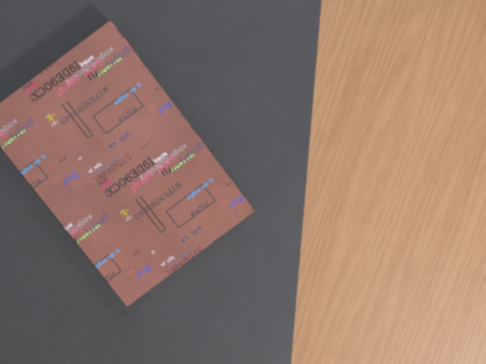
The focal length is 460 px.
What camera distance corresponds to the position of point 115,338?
41.6 cm

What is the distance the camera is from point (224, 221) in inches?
15.64

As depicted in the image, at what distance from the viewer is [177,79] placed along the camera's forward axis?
0.405 meters

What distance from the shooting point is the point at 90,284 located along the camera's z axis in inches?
16.23

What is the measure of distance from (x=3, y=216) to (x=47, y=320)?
101 mm

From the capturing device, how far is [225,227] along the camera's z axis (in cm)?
39.7

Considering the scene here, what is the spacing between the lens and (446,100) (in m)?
0.418

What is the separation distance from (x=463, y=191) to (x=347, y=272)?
0.427 feet

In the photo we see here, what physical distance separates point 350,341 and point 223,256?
142 mm

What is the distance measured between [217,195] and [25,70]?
19.7 centimetres

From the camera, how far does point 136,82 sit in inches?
15.25

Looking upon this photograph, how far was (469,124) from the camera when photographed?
42.0 cm

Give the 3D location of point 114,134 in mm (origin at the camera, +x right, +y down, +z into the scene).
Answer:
(-108, -40, 389)

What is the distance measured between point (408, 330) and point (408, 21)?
28.2 cm

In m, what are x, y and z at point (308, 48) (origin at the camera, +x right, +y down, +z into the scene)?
(0.058, -0.118, 0.409)

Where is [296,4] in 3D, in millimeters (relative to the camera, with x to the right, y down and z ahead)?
(47, -157, 406)

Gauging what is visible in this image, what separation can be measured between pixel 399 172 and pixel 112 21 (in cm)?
28.7

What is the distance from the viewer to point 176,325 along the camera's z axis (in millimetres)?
418
